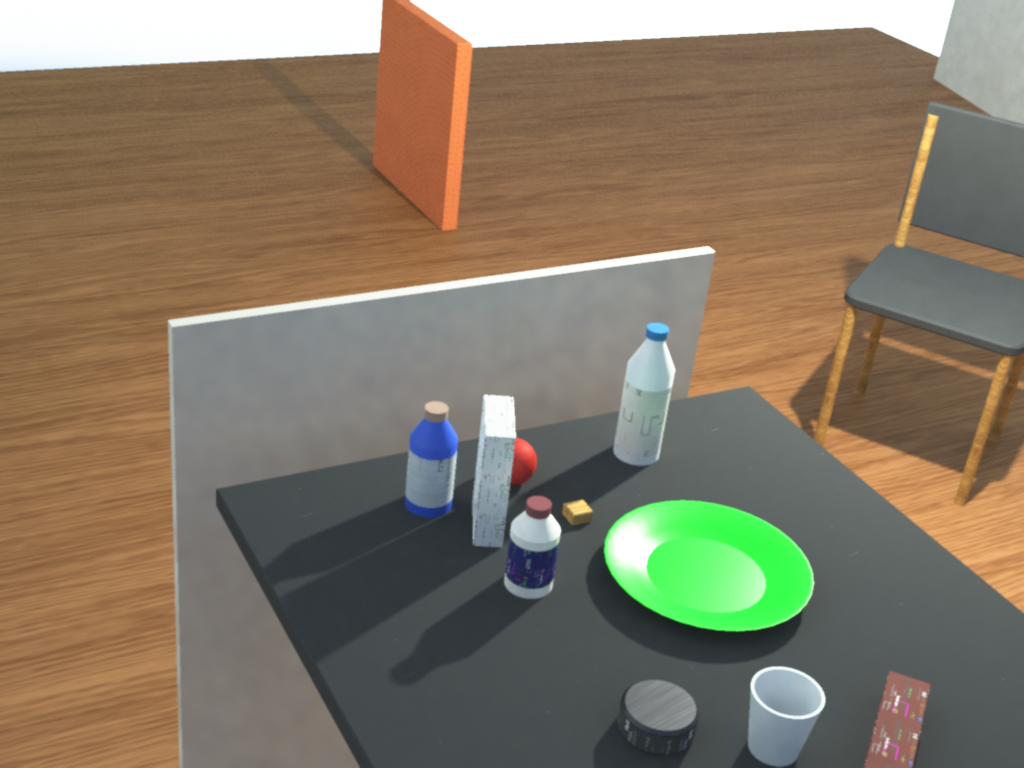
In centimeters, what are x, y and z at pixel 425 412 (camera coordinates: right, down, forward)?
(-10.9, 3.6, 174.2)

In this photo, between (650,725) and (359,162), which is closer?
(650,725)

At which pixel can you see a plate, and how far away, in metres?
(708,565), 1.759 metres

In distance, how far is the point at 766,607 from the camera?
168.9 centimetres

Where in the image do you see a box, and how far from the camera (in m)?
(493, 470), 1.693 m

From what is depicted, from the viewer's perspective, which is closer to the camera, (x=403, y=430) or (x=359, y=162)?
(x=403, y=430)

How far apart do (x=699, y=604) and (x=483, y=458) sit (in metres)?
0.318

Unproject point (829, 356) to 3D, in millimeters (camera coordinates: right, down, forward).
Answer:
(937, -81, 4085)

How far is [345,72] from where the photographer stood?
5897 millimetres

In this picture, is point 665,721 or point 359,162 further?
point 359,162

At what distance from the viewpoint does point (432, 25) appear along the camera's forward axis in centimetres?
440.3

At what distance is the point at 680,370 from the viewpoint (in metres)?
2.325

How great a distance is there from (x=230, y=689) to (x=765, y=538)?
92.1 cm

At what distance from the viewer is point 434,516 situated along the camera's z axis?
179.5 cm

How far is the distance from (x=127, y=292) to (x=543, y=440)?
233.4 centimetres

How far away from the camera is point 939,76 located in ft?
21.922

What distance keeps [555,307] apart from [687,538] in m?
0.482

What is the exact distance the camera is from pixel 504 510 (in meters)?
1.724

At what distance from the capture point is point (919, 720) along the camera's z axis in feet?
4.924
